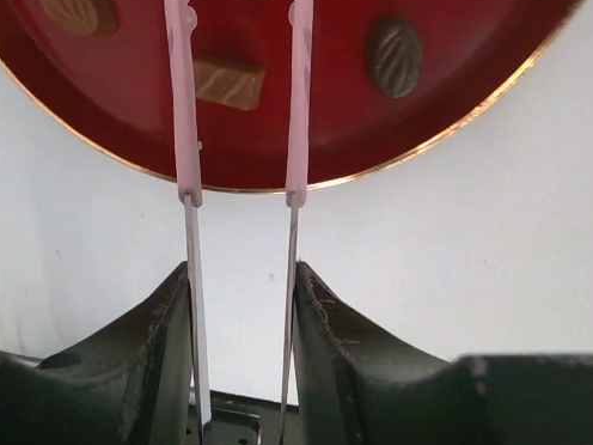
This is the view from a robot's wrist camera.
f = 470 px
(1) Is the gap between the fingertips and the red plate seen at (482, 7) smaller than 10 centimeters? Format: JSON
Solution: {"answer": false}
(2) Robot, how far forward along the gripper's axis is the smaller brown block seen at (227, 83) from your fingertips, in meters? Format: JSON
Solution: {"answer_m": 0.109}
